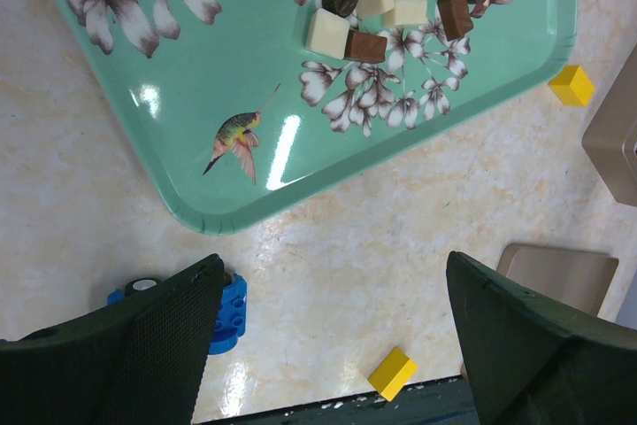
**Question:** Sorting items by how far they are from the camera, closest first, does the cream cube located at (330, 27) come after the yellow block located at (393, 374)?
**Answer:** No

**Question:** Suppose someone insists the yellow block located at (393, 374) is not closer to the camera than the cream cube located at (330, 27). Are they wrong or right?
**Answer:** Right

